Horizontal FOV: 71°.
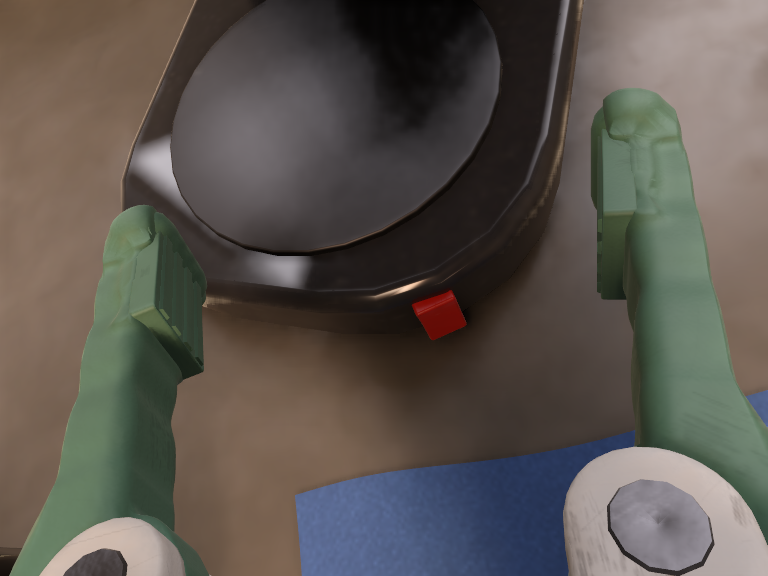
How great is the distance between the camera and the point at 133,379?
97mm

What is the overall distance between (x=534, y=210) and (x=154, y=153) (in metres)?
0.16

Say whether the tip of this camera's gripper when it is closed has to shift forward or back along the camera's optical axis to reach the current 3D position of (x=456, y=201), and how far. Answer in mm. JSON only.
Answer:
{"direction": "forward", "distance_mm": 43}

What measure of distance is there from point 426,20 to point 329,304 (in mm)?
118

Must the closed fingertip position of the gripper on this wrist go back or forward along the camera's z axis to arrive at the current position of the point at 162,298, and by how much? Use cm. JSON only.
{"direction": "back", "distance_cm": 2.4}

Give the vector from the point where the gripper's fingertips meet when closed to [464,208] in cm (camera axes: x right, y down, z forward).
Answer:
(2.8, -0.4, 4.1)

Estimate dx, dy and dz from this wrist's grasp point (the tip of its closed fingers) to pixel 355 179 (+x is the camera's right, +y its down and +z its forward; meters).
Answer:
(-0.008, -0.016, 0.053)

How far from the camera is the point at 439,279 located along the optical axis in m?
0.17

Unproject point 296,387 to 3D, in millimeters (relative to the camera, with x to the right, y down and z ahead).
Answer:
(-34, 39, 207)

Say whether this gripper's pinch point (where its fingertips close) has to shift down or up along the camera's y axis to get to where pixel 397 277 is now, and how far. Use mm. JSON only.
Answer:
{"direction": "down", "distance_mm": 19}

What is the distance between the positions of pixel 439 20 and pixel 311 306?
0.394 feet

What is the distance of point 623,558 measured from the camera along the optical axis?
52 mm

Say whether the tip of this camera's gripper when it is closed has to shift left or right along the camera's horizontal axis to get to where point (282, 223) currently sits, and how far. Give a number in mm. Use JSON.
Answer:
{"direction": "left", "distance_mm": 34}

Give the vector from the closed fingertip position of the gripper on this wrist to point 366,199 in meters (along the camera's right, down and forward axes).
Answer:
(-0.004, -0.008, 0.049)

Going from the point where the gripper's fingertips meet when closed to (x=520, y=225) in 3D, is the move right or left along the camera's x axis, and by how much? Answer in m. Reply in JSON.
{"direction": "right", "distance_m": 0.046}

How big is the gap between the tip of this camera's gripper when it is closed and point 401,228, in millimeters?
45

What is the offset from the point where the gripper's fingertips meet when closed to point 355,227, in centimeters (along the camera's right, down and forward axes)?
(-0.8, 0.2, 4.6)

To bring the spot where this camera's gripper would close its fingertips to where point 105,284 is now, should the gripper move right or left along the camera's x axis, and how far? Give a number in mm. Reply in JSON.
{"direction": "left", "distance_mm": 60}

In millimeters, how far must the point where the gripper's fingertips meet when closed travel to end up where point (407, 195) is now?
47

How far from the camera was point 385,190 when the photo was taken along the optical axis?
0.18 m
